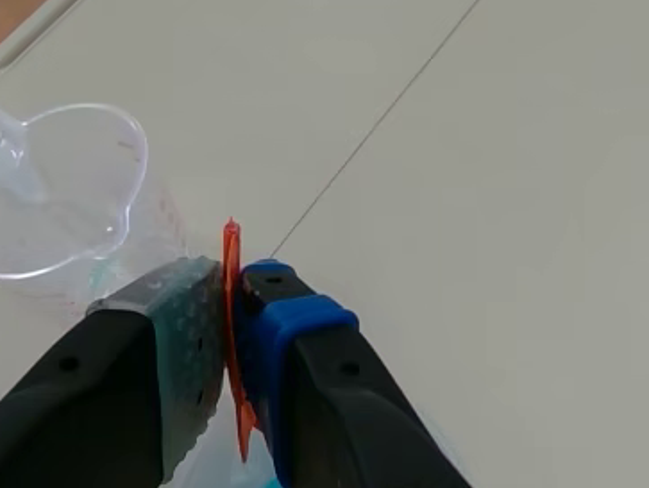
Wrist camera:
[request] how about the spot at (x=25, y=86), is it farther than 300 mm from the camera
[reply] Yes.
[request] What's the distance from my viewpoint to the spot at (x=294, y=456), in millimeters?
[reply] 104 mm.
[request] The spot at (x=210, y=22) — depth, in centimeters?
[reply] 45.6 cm, roughly.
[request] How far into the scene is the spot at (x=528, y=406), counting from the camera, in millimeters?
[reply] Estimated at 292 mm.
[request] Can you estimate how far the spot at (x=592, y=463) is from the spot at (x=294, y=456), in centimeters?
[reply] Around 21.1 cm.
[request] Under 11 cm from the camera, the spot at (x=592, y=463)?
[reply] No.
